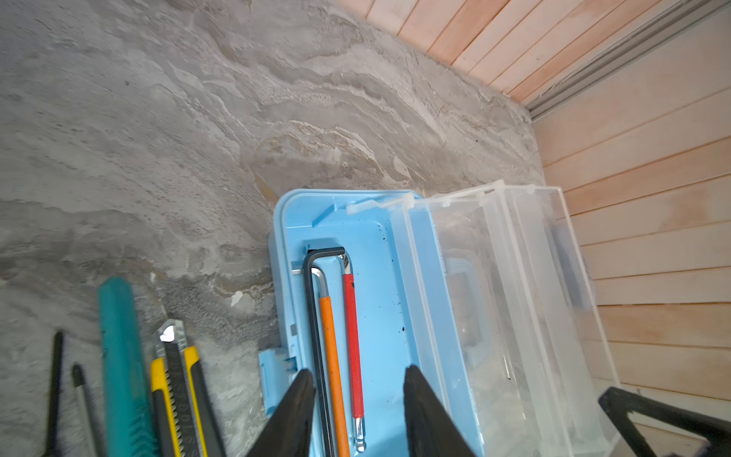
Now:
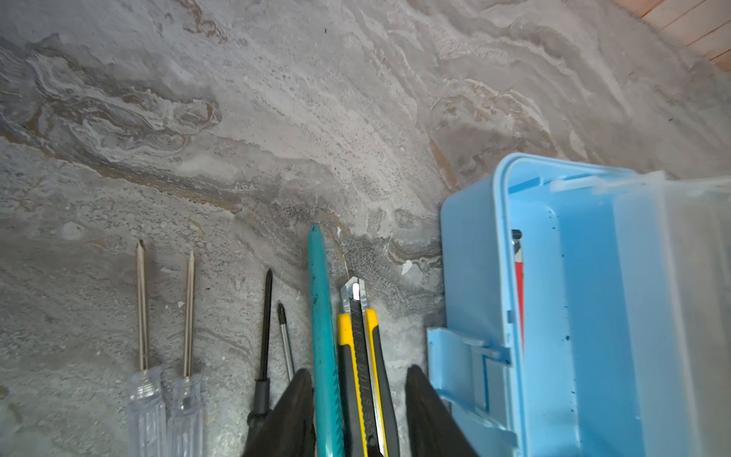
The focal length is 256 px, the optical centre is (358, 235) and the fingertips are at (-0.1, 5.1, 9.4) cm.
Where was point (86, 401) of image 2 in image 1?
out of view
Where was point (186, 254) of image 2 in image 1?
out of view
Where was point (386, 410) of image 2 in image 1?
[210, 443]
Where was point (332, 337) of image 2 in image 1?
[135, 386]
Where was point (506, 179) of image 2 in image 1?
[283, 213]
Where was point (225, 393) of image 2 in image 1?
out of view
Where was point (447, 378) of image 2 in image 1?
[279, 395]
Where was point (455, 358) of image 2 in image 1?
[282, 374]
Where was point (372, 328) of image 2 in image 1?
[191, 365]
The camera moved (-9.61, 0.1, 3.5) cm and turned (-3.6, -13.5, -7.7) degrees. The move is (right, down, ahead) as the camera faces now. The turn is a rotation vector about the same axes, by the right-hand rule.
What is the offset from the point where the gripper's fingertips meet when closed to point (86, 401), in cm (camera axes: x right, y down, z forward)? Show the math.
Match in image 1: out of view, so can't triangulate
Depth ≈ 14.3 cm
Right of the camera ≈ -15.3 cm
Down from the camera ≈ 8.7 cm
From the fingertips = (right, down, depth) - fingertips = (-15.3, 8.7, 14.3) - (-0.1, 5.1, 9.4) = (-15.2, 3.6, 4.9) cm
Is that point where the fingertips would close? no
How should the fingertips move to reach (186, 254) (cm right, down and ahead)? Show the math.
Match in image 1: out of view, so can't triangulate
Depth ≈ 16.5 cm
Right of the camera ≈ -11.0 cm
Down from the camera ≈ 1.1 cm
From the fingertips = (right, down, depth) - fingertips = (-11.0, 1.1, 16.5) - (-0.1, 5.1, 9.4) = (-10.9, -4.0, 7.1) cm
Is that point where the fingertips would close? no
